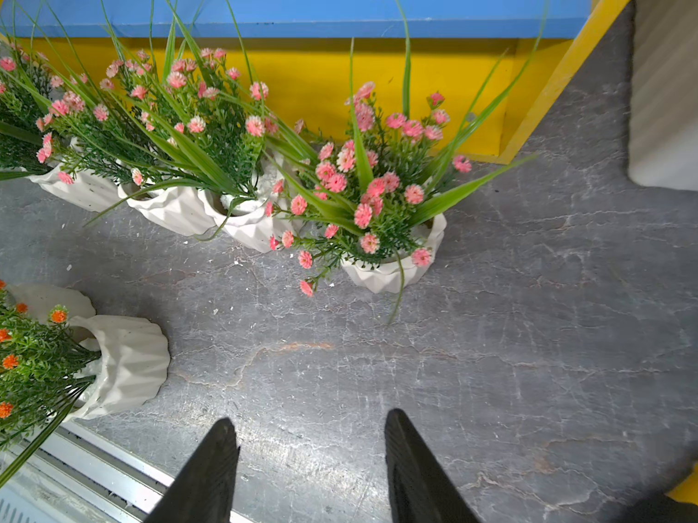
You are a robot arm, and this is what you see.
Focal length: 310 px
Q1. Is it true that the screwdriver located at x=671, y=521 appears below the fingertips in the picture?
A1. Yes.

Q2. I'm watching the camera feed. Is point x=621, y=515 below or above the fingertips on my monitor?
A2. In the image, point x=621, y=515 is below the fingertips.

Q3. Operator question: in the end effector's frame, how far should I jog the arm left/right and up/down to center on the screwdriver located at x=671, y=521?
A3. It's 24.1 cm to the right and 14.3 cm down.

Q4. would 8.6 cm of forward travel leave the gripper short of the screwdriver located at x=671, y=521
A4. No

